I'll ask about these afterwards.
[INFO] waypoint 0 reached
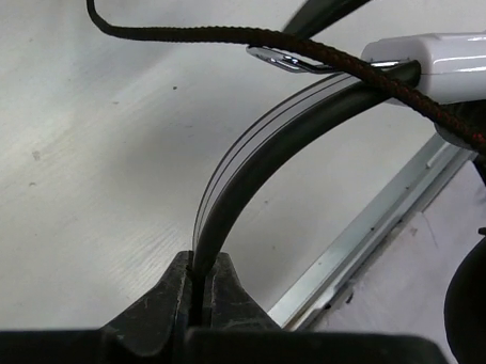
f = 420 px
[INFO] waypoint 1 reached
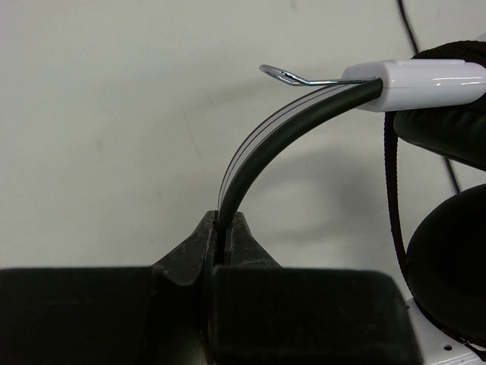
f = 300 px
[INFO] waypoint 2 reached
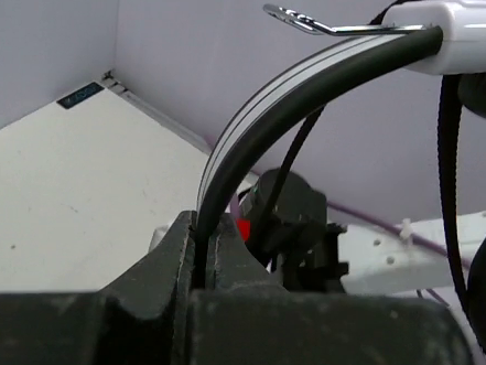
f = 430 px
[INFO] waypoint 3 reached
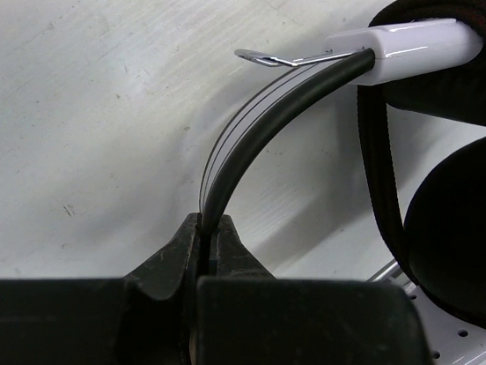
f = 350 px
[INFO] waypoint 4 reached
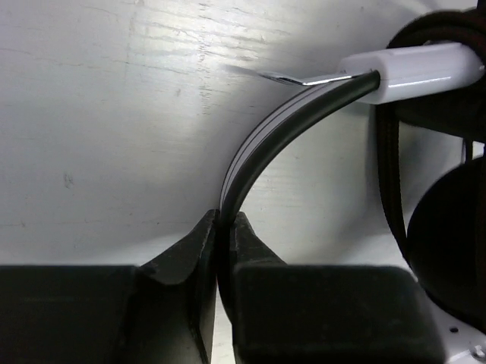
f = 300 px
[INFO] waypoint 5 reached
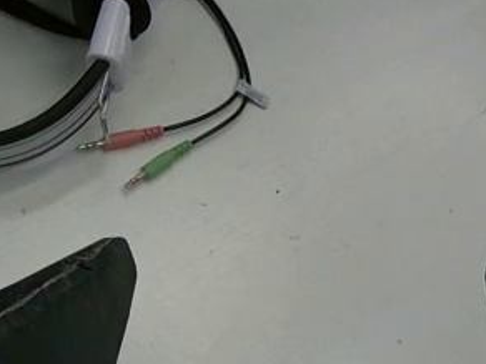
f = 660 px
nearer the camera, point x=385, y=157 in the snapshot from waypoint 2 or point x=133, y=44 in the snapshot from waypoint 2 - point x=385, y=157 in the snapshot from waypoint 2
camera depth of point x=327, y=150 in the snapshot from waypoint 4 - 165mm
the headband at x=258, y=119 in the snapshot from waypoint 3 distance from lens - 117mm
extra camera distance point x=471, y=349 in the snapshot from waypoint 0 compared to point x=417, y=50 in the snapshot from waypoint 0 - 62mm
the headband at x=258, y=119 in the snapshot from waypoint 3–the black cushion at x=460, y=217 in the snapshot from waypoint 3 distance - 113mm
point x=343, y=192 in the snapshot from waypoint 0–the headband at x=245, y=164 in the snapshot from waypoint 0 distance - 289mm
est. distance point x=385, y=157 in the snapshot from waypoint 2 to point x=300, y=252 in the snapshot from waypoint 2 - 434mm
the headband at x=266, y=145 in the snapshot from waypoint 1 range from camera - 107mm
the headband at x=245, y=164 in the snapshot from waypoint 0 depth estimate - 115mm
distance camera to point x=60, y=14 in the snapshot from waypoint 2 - 756mm
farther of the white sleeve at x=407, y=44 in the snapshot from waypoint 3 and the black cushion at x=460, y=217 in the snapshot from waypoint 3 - the black cushion
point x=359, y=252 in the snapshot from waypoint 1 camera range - 315mm
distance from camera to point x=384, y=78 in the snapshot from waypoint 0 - 108mm
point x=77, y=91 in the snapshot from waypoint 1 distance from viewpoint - 359mm
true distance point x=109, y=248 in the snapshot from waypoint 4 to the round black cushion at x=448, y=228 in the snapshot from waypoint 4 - 179mm
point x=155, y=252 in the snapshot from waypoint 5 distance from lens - 363mm
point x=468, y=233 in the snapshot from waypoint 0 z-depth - 453mm
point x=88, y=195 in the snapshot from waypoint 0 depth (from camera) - 291mm
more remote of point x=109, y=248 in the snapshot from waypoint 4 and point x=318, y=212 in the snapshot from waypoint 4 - point x=318, y=212 in the snapshot from waypoint 4
